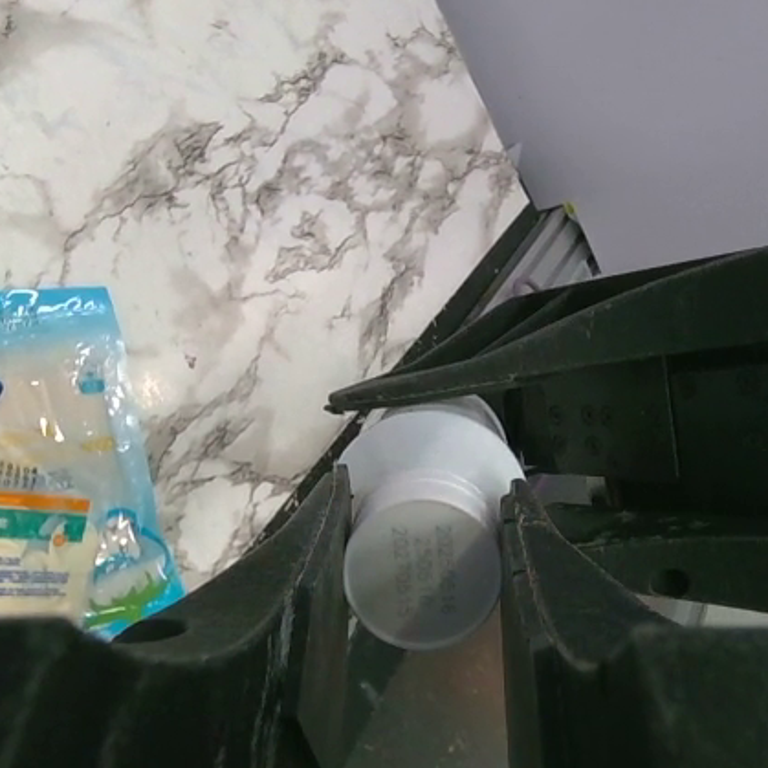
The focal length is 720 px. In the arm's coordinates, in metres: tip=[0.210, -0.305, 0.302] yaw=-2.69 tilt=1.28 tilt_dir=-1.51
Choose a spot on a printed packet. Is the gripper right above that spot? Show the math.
Printed packet: at (21, 512)
Where the gripper would land: (438, 491)
Gap right in the image: about 0.016 m, ignoring height (the point only appears left of the landing spot because of the viewpoint)
Gap up in the image: about 0.006 m, ignoring height (the point only appears below the landing spot because of the viewpoint)
Image right, in the arm's axes = (cos(yaw), sin(yaw)) = (cos(-2.69), sin(-2.69)) = (-0.900, -0.436)
Image up, in the arm's axes = (-sin(yaw), cos(yaw)) = (0.436, -0.900)
Move = gap right * image right + gap up * image up = 0.016 * (-0.900, -0.436) + 0.006 * (0.436, -0.900) = (-0.012, -0.012) m
Goal = tip + move = (0.210, -0.305) + (-0.012, -0.012) = (0.198, -0.317) m
Distance to move = sqrt((-0.012)^2 + (-0.012)^2) = 0.017 m
Lined up (within 0.02 m)? 0.017 < 0.02, so yes
